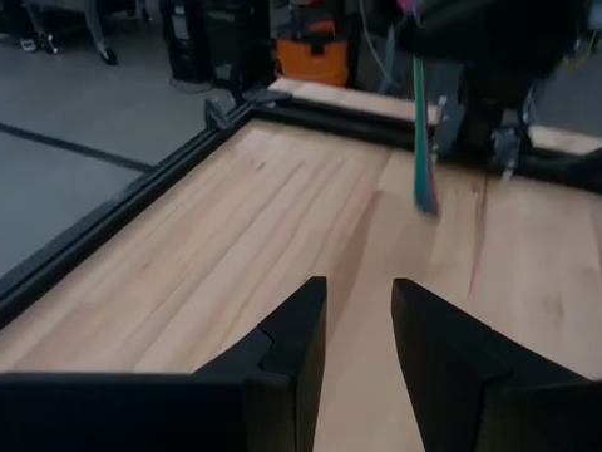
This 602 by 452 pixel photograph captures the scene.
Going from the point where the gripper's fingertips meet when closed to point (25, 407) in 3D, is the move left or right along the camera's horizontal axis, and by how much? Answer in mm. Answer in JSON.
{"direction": "left", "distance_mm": 41}

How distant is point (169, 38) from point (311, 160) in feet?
8.895

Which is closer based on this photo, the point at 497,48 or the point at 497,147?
the point at 497,48

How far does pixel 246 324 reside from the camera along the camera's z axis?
380 millimetres

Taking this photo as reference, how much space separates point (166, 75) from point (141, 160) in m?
1.175

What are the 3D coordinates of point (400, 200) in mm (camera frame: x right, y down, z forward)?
(131, -34, 527)

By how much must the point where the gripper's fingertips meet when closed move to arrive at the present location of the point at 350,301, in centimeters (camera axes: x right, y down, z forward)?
(3.2, 5.5, 29.0)

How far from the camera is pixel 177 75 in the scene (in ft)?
9.800

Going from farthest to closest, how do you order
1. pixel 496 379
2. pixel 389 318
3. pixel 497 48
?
pixel 389 318, pixel 497 48, pixel 496 379

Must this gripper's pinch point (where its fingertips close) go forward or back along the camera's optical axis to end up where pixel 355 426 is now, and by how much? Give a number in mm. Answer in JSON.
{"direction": "forward", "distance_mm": 198}

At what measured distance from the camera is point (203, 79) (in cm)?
291.9

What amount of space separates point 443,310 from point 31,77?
12.026 ft

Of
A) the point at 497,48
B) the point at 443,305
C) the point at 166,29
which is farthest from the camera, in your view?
the point at 166,29

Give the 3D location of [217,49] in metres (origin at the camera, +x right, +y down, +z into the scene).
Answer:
(-0.550, -1.171, 2.745)

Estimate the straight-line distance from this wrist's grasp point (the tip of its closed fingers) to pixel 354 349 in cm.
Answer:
26.6

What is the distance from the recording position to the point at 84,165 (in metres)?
2.149

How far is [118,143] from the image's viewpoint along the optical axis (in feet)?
7.552

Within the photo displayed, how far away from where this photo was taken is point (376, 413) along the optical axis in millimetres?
314

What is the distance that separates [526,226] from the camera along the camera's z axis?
0.486 metres

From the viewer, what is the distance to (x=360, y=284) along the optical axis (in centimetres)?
41.6

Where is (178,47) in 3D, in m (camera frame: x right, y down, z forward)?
(-0.839, -1.233, 2.862)

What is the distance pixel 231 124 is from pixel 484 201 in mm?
394

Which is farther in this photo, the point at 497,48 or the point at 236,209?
the point at 236,209

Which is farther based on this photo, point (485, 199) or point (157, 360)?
point (485, 199)

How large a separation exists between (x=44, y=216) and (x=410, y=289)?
2.082 metres

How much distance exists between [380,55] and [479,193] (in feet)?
8.493

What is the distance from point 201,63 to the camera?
9.373 ft
